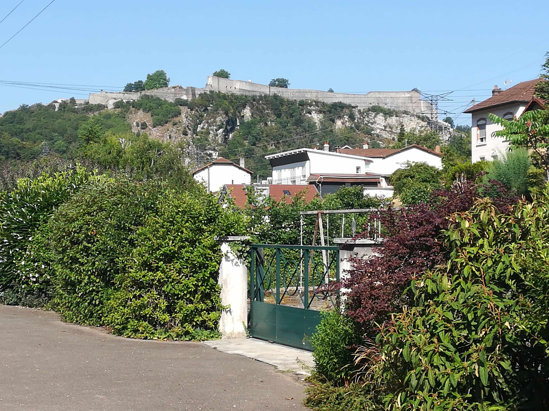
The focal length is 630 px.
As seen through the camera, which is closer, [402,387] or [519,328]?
[519,328]

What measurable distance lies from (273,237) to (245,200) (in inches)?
707

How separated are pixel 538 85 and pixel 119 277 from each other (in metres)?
23.0

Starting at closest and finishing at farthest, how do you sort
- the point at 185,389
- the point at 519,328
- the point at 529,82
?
the point at 519,328
the point at 185,389
the point at 529,82

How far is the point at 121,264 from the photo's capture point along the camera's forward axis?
11.5 m

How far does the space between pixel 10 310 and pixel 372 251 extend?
11154mm

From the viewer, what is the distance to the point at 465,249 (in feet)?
16.5

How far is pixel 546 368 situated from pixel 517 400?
0.39m

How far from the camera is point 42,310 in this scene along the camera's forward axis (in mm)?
15586

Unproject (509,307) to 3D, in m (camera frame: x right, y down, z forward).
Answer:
(1.72, 0.75, 4.59)

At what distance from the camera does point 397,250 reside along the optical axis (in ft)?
20.6

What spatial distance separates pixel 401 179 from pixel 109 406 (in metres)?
55.0

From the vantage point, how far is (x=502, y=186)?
20.7 ft

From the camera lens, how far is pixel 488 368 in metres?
4.43

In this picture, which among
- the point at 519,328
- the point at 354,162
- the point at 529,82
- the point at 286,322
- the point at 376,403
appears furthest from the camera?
the point at 354,162

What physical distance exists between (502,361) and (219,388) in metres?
4.13

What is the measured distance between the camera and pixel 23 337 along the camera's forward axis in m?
11.4

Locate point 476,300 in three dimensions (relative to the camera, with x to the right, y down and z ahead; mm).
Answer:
(1500, 704, 4637)

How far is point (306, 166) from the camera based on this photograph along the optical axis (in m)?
74.9

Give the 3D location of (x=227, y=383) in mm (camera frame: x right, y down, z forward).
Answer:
(-591, 2268, 7941)

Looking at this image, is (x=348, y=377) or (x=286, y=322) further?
(x=286, y=322)

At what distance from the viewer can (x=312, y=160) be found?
74562 millimetres

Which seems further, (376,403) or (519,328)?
(376,403)
